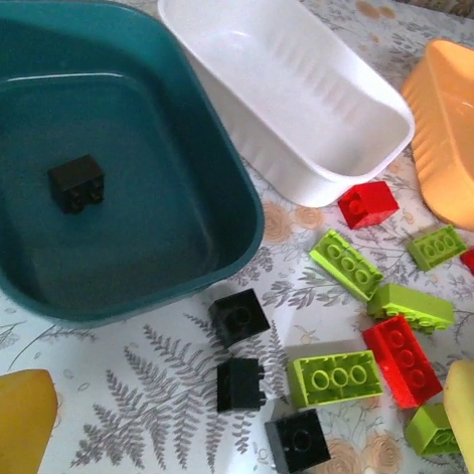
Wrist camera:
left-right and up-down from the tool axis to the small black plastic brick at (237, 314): 1 centimeter to the left, then 9 centimeters down
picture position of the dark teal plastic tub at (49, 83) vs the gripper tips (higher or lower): higher
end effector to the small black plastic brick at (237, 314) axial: 15 centimeters
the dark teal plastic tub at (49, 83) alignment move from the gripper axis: 16 centimeters to the left, then 5 centimeters up
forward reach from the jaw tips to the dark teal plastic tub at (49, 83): 28 centimeters
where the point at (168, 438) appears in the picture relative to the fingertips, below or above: below
